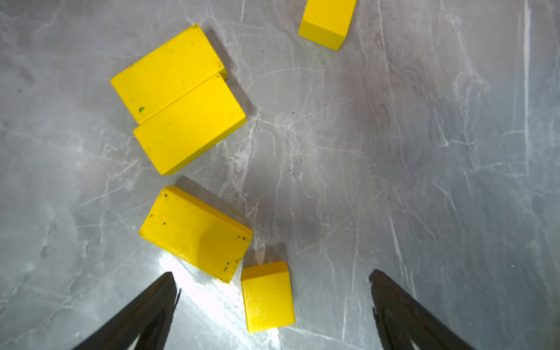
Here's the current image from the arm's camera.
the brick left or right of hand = left
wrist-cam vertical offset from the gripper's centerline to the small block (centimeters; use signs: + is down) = 3.0
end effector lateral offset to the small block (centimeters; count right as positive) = -0.4
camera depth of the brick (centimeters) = 11.6
